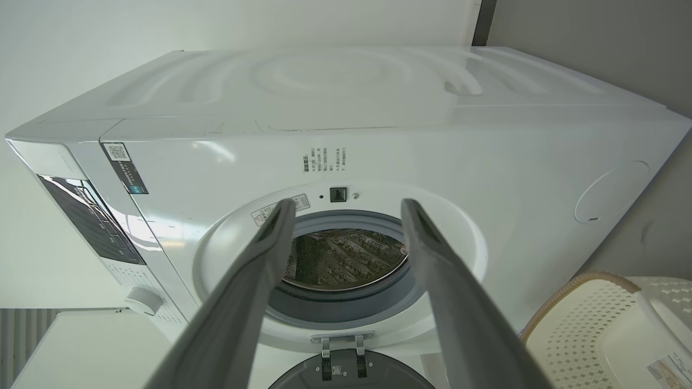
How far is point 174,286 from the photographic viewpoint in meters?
0.42

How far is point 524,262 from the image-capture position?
1.486ft

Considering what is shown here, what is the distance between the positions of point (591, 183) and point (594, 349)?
34.8 centimetres

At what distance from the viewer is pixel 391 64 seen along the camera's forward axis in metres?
0.53

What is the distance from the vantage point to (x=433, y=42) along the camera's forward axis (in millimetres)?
793

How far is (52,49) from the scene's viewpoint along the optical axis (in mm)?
702

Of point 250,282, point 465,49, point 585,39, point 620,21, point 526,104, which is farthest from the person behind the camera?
point 465,49

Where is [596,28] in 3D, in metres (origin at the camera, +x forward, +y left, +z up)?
(0.459, -0.460, 0.297)

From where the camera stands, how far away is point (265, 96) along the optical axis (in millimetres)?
360

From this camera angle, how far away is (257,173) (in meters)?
0.30

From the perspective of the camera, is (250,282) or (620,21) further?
(620,21)

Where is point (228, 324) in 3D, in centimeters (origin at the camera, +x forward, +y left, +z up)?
(6.3, 2.8, -3.2)

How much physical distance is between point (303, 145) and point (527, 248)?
39.9cm

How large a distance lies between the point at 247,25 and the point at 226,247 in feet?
2.12

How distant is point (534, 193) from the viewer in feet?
1.16

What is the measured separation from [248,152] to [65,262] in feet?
4.83

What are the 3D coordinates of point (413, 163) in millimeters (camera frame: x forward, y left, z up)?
(308, -79, 31)

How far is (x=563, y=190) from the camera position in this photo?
0.36 m

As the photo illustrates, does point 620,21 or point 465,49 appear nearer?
point 620,21

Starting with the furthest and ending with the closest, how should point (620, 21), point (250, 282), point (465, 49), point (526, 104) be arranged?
1. point (465, 49)
2. point (620, 21)
3. point (526, 104)
4. point (250, 282)

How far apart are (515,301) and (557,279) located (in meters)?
0.09

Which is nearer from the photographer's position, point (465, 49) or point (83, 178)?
point (83, 178)

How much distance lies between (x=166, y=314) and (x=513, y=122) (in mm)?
620
